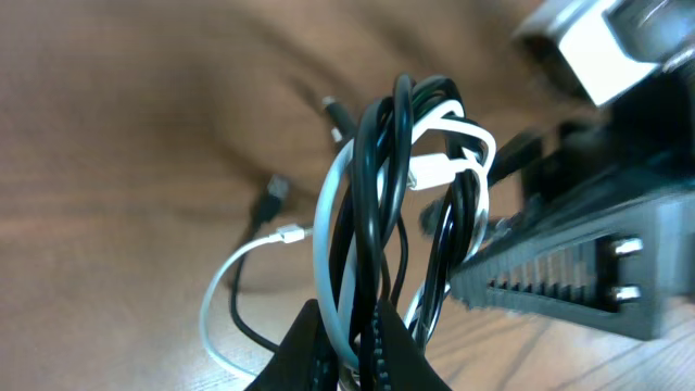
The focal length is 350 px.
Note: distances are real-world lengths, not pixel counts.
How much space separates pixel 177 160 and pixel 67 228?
0.246 feet

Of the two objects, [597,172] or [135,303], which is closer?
[597,172]

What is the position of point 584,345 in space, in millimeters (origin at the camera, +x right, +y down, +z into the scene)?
(231, 147, 343)

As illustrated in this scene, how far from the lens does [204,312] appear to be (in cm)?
22.9

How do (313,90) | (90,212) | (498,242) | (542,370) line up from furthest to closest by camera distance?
(542,370) → (313,90) → (90,212) → (498,242)

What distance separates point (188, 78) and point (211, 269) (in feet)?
0.45

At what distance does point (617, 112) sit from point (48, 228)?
311mm

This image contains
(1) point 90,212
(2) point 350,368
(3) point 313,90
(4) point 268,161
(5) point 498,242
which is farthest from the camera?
(3) point 313,90

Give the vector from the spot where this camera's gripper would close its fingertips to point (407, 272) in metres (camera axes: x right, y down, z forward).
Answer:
(0.048, 0.028, 0.193)

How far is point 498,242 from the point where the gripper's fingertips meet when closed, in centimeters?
7.9

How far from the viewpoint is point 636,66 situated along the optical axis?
0.13 metres

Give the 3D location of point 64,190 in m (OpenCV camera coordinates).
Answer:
(-0.175, -0.003, 0.214)

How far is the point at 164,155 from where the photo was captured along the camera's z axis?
238 millimetres

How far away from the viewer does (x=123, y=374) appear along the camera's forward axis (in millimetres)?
209

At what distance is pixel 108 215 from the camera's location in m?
0.22

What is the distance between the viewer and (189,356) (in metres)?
0.22

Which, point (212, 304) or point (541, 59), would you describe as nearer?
point (541, 59)

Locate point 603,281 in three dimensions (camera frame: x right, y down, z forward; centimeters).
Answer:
(9.7, 3.3, 13.4)

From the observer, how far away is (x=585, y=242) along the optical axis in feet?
0.42

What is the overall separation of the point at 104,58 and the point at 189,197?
0.358 feet

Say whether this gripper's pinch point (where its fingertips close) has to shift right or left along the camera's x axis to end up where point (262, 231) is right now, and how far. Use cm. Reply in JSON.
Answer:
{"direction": "left", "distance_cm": 6.2}

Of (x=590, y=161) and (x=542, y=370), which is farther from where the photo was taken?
(x=542, y=370)

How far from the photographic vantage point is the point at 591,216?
4.89 inches

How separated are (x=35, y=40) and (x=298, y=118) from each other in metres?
0.17

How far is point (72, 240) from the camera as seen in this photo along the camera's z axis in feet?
0.69

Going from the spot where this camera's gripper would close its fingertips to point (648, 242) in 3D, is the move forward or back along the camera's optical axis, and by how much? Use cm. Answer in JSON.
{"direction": "forward", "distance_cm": 2.6}

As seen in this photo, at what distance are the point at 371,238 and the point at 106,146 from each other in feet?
0.73
